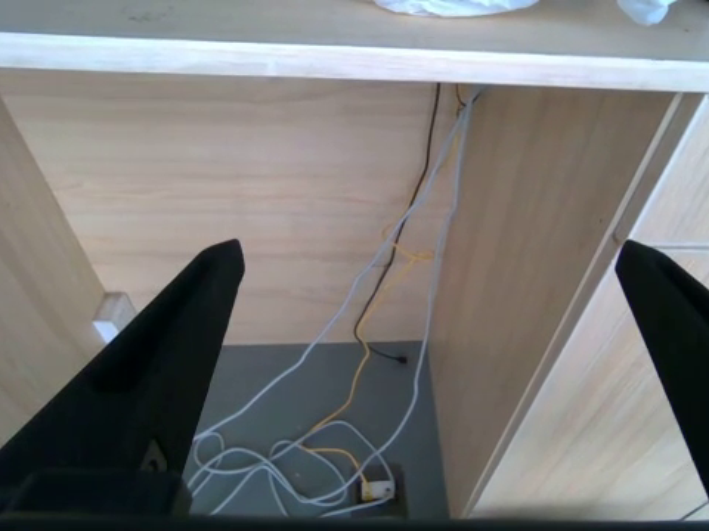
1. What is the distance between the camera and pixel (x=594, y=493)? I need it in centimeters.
80.1
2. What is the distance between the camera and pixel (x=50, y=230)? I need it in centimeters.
99.5
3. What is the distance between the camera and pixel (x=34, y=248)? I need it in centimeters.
94.7
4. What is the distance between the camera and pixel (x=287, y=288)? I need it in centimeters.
120.2
